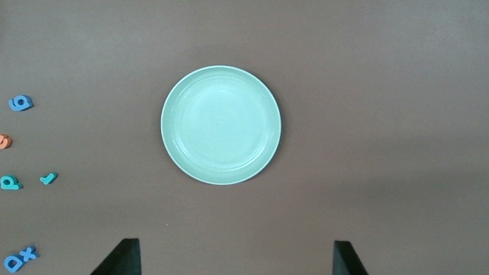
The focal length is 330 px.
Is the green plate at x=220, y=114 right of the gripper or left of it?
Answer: Hmm, left.
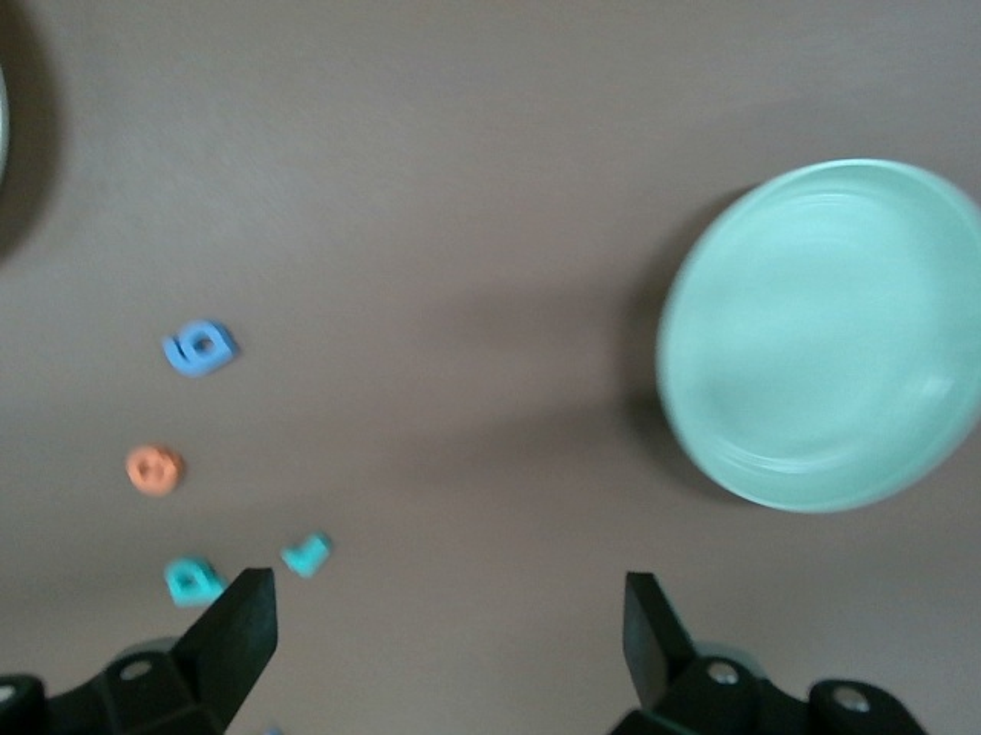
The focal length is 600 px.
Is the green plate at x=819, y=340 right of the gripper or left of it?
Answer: Hmm, right.
